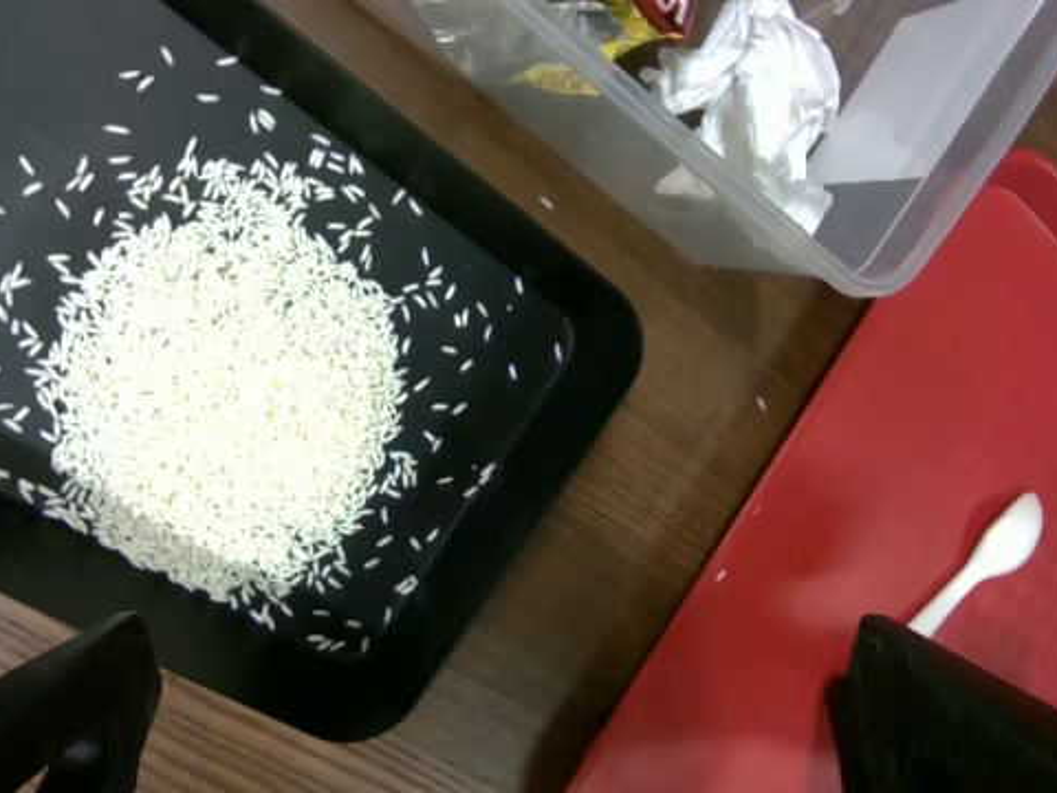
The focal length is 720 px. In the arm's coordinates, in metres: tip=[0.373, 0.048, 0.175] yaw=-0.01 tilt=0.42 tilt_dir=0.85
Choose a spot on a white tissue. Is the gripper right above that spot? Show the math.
White tissue: pixel (758, 75)
Going straight down, the gripper lands at: (369, 423)
Error right in the image ≈ 0.124 m
Error up in the image ≈ 0.121 m
Image right, in the arm's axes = (cos(yaw), sin(yaw)) = (cos(-0.01), sin(-0.01)) = (1.000, -0.010)
Image up, in the arm's axes = (-sin(yaw), cos(yaw)) = (0.010, 1.000)
Move = error right * image right + error up * image up = 0.124 * (1.000, -0.010) + 0.121 * (0.010, 1.000) = (0.125, 0.120) m
Goal = tip + move = (0.373, 0.048) + (0.125, 0.120) = (0.498, 0.168) m
Distance to move = sqrt(0.125^2 + 0.120^2) = 0.173 m
Lined up (within 0.02 m)? 0.173 >= 0.02, so no
